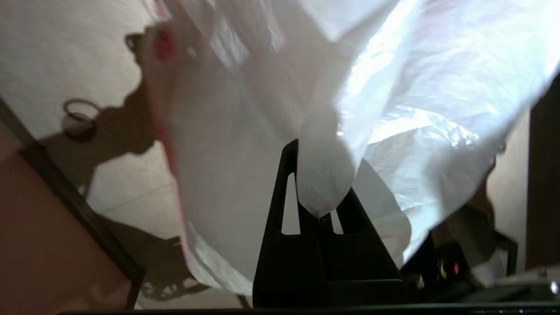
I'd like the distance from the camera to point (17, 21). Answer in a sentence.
It's 0.491 m away.
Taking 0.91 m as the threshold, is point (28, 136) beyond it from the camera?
no
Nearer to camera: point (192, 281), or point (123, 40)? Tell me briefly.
Point (123, 40).
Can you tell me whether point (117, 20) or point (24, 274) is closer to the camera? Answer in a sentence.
Point (24, 274) is the nearer one.
